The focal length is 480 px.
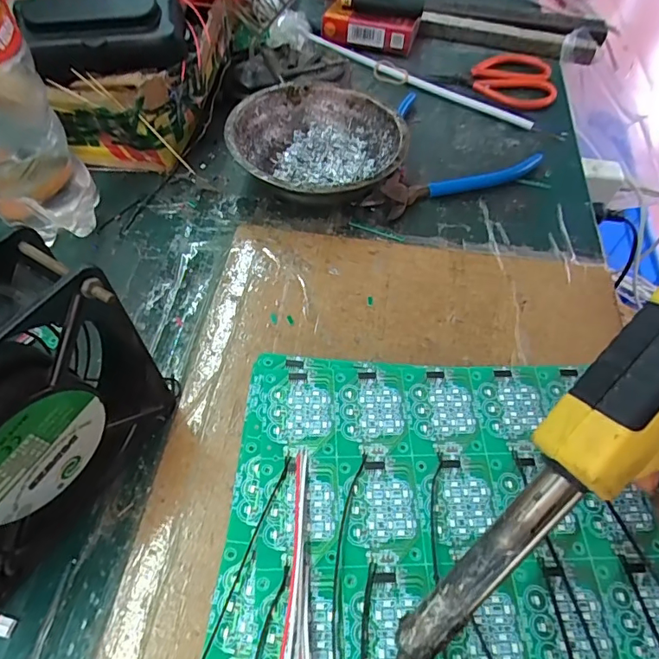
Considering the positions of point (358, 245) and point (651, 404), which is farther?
point (358, 245)

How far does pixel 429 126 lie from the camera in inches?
16.74

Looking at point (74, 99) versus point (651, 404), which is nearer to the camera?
point (651, 404)

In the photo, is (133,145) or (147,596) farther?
(133,145)

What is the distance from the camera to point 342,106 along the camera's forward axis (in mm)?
389

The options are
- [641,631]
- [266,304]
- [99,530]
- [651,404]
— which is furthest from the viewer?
[266,304]

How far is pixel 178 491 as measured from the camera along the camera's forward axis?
0.240m

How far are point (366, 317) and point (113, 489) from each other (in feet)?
0.556

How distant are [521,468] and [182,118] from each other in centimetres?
32.9

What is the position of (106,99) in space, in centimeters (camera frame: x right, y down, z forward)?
(-14.9, -15.3, 32.8)

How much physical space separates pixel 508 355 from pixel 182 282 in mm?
212

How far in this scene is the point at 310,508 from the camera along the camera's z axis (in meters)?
0.227

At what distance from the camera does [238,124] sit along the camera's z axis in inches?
13.90

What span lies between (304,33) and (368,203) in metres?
0.225

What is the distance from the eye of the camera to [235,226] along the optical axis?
13.64 inches

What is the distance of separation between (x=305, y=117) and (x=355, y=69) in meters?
0.114

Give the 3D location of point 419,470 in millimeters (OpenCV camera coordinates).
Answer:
(45, 70, 239)

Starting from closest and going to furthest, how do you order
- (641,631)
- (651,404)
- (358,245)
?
1. (651,404)
2. (641,631)
3. (358,245)

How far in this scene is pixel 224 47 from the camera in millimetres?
421

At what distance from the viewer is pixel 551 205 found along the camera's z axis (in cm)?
37.4

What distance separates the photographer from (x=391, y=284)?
1.049 ft

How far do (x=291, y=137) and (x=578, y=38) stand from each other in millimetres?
322

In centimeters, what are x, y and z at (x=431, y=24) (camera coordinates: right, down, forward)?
(10.7, -32.1, 51.6)
